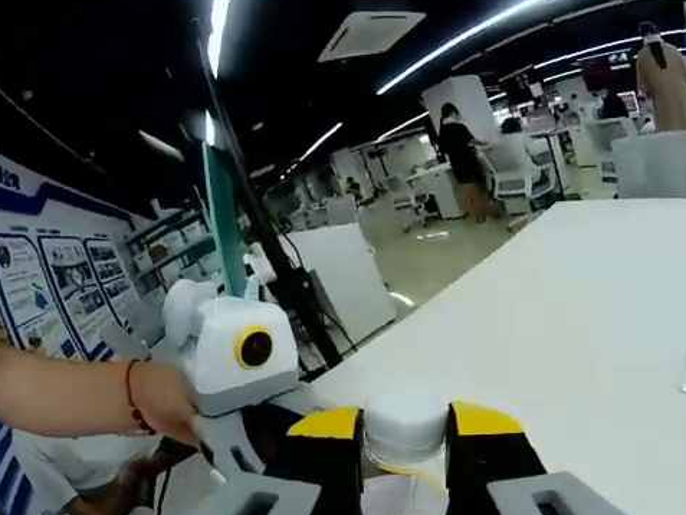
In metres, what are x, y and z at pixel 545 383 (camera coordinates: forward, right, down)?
(0.250, 0.211, 0.136)

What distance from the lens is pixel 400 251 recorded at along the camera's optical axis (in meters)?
3.836

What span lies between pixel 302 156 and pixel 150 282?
131.58 inches

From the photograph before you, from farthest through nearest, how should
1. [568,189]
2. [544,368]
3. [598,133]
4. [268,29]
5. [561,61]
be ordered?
[561,61] > [568,189] > [268,29] > [598,133] > [544,368]

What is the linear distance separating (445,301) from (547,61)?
5809 mm

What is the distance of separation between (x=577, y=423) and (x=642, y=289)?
0.811 feet

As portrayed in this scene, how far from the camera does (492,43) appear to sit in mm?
3928

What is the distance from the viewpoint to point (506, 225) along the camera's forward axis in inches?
120.28

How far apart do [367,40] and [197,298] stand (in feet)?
11.636

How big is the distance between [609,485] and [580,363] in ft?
0.523

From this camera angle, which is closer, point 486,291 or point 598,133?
point 486,291

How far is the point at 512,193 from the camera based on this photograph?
2.445 metres

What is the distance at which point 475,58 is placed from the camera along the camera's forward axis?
4388mm

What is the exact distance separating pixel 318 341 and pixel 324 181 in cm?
500.5

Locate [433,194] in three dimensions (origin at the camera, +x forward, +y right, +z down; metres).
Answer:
(4.344, 1.335, -0.951)

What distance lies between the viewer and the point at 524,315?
376 millimetres

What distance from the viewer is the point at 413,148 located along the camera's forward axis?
5065 millimetres

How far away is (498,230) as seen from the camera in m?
2.993

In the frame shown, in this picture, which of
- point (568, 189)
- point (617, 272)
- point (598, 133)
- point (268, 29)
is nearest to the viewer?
point (617, 272)

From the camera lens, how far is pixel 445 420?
9.5cm

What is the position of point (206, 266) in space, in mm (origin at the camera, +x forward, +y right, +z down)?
(4231, -2063, 121)

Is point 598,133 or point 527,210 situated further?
point 527,210

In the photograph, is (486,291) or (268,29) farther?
(268,29)
